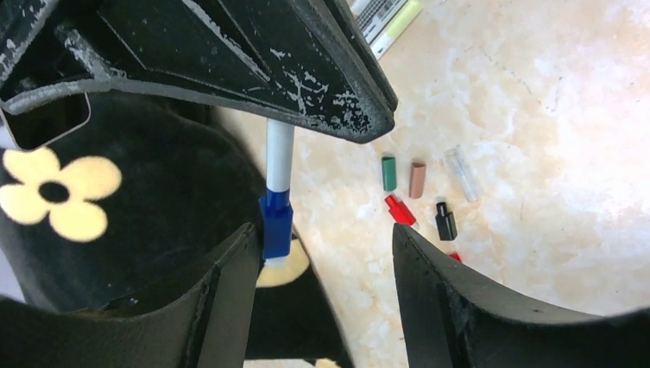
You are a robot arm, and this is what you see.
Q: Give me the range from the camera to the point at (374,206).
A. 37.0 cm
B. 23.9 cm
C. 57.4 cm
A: A.
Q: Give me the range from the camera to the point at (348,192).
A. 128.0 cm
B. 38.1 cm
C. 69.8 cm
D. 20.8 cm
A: B.
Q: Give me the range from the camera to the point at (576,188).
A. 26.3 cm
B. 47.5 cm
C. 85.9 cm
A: A.
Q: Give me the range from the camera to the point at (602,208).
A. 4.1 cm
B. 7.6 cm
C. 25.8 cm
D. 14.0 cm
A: C.
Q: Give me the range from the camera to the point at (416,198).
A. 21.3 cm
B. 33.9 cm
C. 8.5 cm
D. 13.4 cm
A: B.
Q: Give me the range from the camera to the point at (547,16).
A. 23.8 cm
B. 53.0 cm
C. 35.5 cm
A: A.
